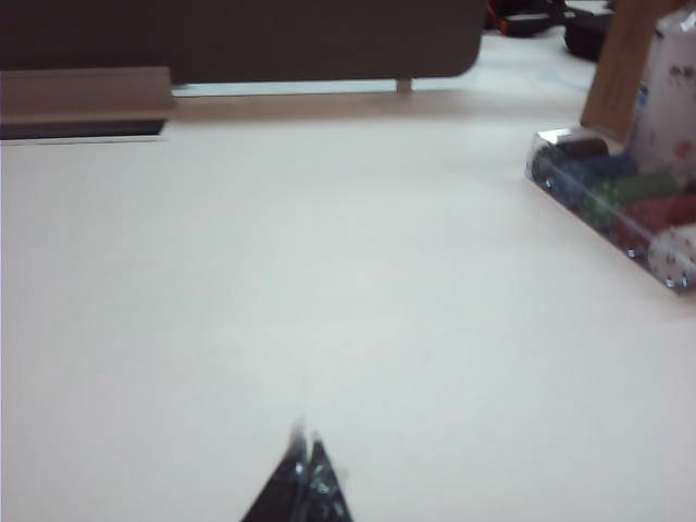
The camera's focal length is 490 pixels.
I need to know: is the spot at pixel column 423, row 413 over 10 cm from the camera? Yes
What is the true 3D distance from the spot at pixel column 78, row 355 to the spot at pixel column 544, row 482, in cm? Roughly 28.0 cm in a straight line.
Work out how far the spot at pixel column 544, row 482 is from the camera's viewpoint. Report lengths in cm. Roughly 24.4 cm from the viewpoint.
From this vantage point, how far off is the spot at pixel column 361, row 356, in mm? I'd say 313 mm.
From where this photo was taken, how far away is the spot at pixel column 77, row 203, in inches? It's about 18.4 in away.
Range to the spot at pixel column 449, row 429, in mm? Around 269 mm.
